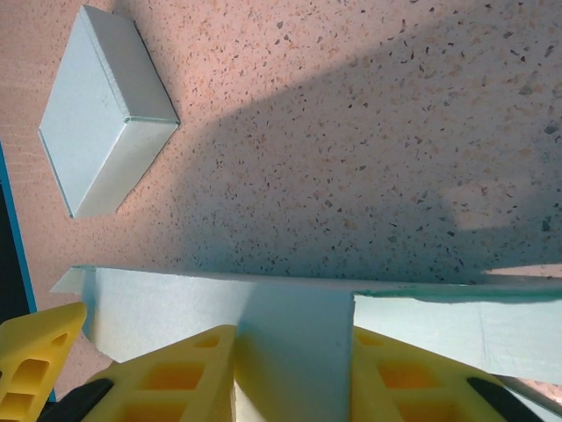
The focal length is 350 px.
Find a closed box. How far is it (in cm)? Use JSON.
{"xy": [101, 145], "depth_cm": 26.1}
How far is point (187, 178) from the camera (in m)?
0.269
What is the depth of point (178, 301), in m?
0.113
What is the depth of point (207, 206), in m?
0.259
